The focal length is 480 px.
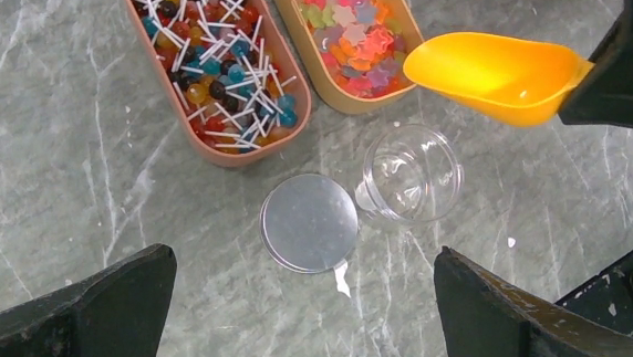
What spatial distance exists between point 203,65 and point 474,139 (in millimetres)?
267

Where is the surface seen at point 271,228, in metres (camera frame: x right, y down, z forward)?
(-0.037, 0.042, 0.398)

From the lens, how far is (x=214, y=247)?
387 mm

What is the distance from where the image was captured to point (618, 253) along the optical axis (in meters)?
0.491

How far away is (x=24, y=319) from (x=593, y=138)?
0.563m

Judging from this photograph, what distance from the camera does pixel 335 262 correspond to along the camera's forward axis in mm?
404

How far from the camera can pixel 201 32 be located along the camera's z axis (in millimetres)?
402

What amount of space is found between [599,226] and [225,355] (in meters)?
0.398

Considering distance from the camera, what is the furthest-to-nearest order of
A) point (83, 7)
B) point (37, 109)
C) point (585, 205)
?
point (585, 205) > point (83, 7) > point (37, 109)

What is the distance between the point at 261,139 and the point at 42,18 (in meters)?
0.202

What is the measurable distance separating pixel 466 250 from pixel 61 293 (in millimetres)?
399

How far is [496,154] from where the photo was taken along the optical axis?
478 millimetres

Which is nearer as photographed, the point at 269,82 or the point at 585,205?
the point at 269,82

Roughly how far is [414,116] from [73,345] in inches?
16.16

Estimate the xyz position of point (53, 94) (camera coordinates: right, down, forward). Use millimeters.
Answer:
(-208, -66, 382)

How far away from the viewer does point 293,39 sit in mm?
432

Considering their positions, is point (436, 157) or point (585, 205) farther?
point (585, 205)

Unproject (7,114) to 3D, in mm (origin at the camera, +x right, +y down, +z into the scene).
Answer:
(-238, -49, 370)

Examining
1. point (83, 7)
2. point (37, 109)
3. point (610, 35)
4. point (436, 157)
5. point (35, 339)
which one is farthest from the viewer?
point (436, 157)

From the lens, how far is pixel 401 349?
408mm

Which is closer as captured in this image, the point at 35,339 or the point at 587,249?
the point at 35,339

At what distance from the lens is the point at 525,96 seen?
0.324 meters

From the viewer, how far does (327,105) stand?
1.448 feet
